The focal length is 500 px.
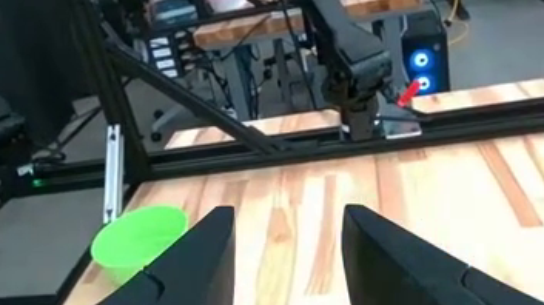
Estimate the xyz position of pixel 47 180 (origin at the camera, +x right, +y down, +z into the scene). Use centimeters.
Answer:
(-40.7, 5.1, 88.8)

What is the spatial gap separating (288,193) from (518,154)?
30.9cm

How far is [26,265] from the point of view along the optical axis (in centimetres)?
245.1

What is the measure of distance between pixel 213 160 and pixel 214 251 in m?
0.743

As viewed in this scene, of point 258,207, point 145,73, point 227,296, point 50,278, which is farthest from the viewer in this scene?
point 50,278

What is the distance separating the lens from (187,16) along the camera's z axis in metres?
2.023

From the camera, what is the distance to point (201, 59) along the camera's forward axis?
202.1 cm

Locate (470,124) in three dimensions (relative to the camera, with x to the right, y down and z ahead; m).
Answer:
(0.292, -0.042, 0.749)

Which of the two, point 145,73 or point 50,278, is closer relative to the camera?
point 145,73

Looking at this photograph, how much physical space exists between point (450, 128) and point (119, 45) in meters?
0.505

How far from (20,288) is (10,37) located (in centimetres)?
194.0

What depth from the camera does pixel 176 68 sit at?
6.716 feet

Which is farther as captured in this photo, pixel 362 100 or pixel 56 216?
pixel 56 216

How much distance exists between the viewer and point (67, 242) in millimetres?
2578

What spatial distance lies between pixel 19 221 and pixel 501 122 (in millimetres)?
2865

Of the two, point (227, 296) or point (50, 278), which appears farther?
point (50, 278)

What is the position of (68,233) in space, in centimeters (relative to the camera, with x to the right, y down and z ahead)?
(-109.8, 43.5, 265.6)

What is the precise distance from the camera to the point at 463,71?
335.5 cm

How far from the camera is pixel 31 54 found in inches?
141.68

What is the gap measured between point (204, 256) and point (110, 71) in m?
0.715

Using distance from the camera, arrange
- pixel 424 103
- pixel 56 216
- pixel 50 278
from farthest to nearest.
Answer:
pixel 56 216 → pixel 50 278 → pixel 424 103

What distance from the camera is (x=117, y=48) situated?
2.387 feet

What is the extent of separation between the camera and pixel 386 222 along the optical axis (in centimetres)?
9.7
